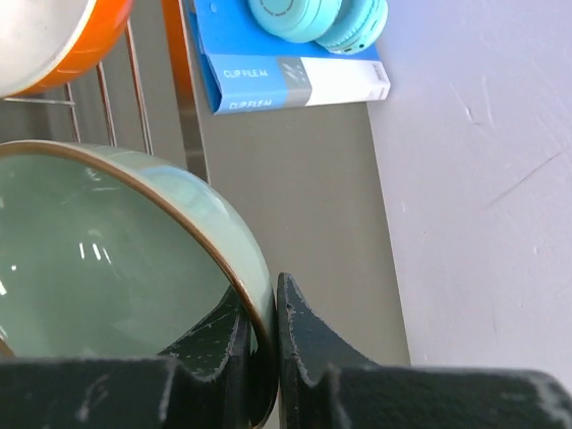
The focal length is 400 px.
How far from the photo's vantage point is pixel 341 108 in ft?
1.619

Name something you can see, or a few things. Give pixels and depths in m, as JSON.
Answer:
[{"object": "orange bowl", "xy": [42, 34], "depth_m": 0.155}, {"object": "book", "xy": [286, 78], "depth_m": 0.393}, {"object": "headphones", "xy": [307, 8], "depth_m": 0.337}, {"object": "mint bowl", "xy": [83, 256], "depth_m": 0.162}]

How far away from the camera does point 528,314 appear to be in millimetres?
506

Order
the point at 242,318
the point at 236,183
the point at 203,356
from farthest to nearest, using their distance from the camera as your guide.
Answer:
the point at 236,183 > the point at 242,318 > the point at 203,356

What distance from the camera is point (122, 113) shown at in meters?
0.277

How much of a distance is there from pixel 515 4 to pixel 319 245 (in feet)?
1.146

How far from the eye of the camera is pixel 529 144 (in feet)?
1.551

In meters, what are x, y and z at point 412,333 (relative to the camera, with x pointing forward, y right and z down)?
(0.611, 0.195, 0.185)

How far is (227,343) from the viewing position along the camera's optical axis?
83 mm

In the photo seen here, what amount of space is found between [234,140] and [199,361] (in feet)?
0.980

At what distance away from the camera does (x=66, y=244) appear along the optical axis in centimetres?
15.9

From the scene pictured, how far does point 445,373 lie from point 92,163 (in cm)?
10.2

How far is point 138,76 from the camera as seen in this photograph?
0.917 feet

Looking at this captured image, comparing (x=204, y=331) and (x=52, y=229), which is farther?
(x=52, y=229)

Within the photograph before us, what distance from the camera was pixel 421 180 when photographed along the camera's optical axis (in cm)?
56.1

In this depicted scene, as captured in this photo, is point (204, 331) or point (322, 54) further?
point (322, 54)

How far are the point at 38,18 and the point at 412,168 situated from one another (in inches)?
19.45

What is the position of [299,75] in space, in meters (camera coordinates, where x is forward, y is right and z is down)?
(0.409, 0.014, -0.141)
